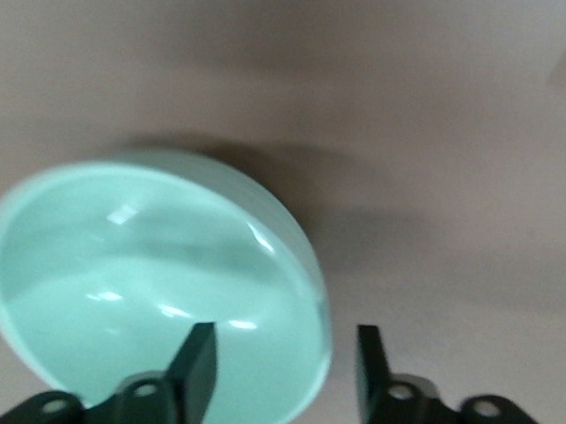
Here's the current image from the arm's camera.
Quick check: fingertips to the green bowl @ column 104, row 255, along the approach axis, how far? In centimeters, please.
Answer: 5.4 cm
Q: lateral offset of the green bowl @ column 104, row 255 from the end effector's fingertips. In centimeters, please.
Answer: 8.6 cm to the left
